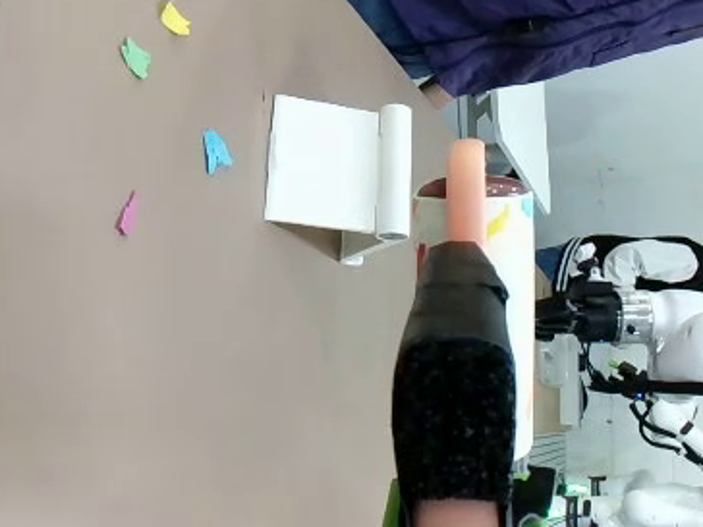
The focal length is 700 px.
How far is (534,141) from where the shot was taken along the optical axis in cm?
169.8

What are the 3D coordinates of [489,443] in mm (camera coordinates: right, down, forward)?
(19, 25, 93)

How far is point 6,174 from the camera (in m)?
0.31

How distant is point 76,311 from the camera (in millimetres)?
341

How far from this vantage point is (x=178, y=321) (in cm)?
41.7

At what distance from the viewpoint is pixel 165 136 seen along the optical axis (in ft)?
1.36

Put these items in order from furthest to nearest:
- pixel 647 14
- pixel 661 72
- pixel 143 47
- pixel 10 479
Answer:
pixel 661 72 → pixel 647 14 → pixel 143 47 → pixel 10 479

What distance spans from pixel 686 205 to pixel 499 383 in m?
4.17

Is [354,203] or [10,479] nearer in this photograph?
[10,479]

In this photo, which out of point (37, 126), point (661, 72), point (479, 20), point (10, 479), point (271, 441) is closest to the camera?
point (10, 479)

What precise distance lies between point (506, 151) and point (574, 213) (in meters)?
2.86

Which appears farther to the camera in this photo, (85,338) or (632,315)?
(632,315)

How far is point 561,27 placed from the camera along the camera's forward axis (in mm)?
840

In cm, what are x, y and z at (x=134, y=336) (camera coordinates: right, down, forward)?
(-12.3, 4.0, 38.1)

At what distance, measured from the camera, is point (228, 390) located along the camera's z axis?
0.46 meters

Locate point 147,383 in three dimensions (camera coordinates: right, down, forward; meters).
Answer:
(-0.118, 0.068, 0.388)

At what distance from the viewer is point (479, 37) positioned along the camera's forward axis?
89.3 centimetres

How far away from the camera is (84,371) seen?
343 mm

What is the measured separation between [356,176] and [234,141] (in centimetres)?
10.6

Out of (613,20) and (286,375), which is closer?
(286,375)

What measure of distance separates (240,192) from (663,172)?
3.93 metres

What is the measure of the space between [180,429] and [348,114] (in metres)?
0.28

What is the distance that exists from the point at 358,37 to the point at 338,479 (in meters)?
0.43
